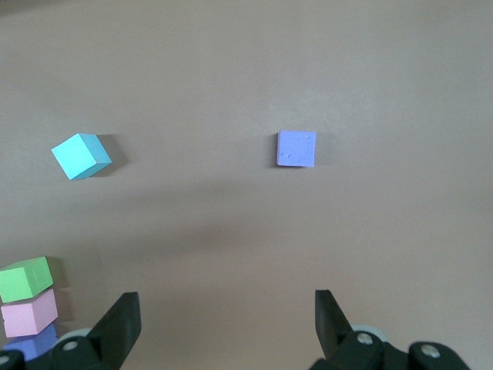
**Question:** Suppose I mirror this picture across its vertical axis. Would the green cube located at column 25, row 279 then appear on the right or left?
**Answer:** right

**Question:** If you stood where the camera is, facing the same way, which way, right or left, would you turn your head to look straight at the cyan cube located at column 81, row 155?
**Answer:** left

**Question:** If the cyan cube located at column 81, row 155 were moved halfway toward the lilac cube located at column 296, row 148, would it then be right of the lilac cube located at column 296, row 148 in the camera's view?
**Answer:** no

**Question:** Would it be wrong to deny that the lilac cube located at column 296, row 148 is to the left of the green cube located at column 25, row 279, from the camera's perspective?
**Answer:** no

**Question:** If you slide a card upward over the picture from the bottom, which of the green cube located at column 25, row 279 or the lilac cube located at column 296, row 148 disappears sooner?
**Answer:** the green cube

